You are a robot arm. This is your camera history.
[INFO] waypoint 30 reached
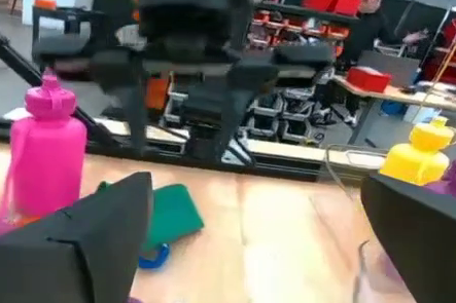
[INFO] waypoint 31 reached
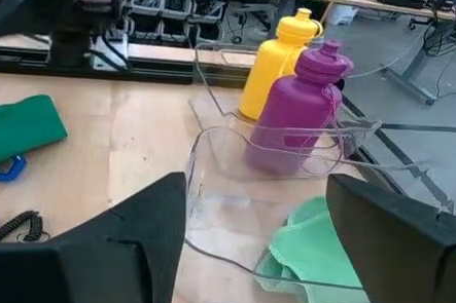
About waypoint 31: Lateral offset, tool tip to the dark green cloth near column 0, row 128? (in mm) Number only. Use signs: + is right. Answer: -250
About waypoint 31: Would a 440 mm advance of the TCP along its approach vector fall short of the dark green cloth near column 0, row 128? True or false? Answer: False.
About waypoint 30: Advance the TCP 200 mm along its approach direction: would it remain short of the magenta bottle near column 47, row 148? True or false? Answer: True.
